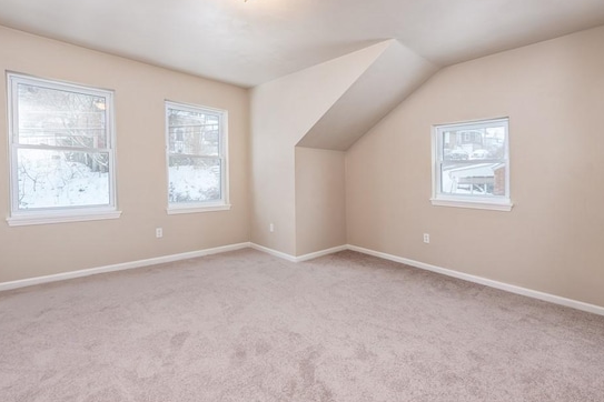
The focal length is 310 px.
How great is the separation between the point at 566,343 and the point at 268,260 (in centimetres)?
307

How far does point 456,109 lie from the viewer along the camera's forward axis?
137 inches

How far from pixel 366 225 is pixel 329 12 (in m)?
2.86

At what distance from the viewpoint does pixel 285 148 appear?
4.25 metres

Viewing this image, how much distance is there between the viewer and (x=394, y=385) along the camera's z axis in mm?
1736

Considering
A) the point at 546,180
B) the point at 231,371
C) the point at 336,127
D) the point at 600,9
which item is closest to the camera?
the point at 231,371

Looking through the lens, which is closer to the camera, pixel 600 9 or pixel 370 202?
pixel 600 9

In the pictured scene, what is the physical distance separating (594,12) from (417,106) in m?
1.66

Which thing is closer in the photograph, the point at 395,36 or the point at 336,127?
the point at 395,36

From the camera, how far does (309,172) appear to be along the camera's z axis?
432 centimetres

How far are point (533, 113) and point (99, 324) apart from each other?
4.20m

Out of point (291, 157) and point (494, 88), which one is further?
point (291, 157)

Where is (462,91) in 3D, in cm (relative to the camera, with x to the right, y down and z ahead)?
(177, -121, 343)

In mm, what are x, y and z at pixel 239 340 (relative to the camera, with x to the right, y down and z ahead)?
(-441, 984, 2196)

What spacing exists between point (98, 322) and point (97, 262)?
1396 millimetres

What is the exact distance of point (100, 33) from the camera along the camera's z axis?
2971 millimetres

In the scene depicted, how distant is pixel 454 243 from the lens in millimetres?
3601

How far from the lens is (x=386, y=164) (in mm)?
4191

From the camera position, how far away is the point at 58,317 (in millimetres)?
2496

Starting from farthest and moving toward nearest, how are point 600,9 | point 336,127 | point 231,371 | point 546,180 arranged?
point 336,127
point 546,180
point 600,9
point 231,371

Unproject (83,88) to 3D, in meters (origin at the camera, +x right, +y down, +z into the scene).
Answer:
(-2.45, -1.27, 3.42)

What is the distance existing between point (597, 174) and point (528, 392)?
2.04m

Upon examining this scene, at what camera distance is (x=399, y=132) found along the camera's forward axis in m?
4.00
